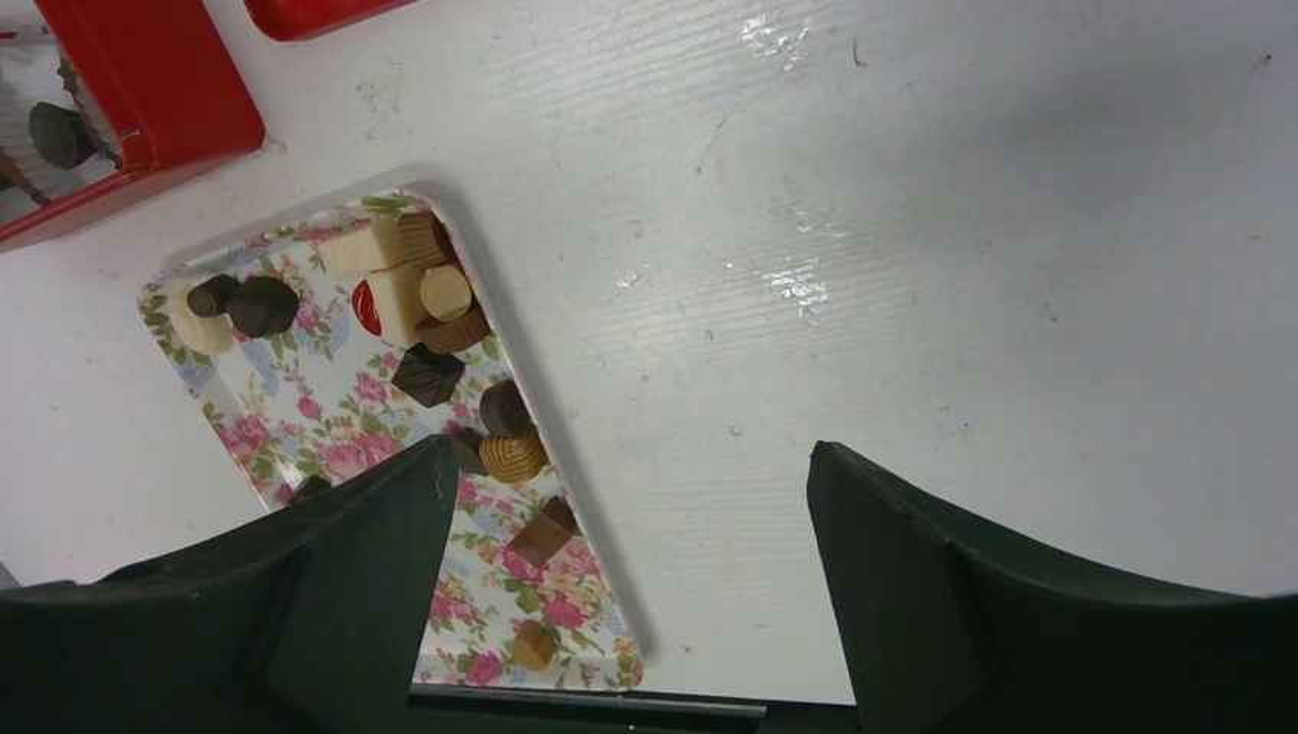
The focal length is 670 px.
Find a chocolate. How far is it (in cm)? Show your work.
Position in the image: (426, 375)
Endpoints: (401, 362), (453, 389)
Size in pixels = √((453 − 401)² + (389 − 362)²) = 59 px
Physical size ≈ 2.7 cm
Depth = focal length × physical size ÷ size in pixels = 670 × 2.7 ÷ 59 = 30.7 cm
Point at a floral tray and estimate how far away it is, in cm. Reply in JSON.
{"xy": [308, 416], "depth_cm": 37.2}
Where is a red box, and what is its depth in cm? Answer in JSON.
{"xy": [146, 52], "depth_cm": 25.3}
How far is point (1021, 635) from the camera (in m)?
0.066
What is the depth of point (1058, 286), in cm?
23.0
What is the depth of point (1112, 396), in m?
0.241
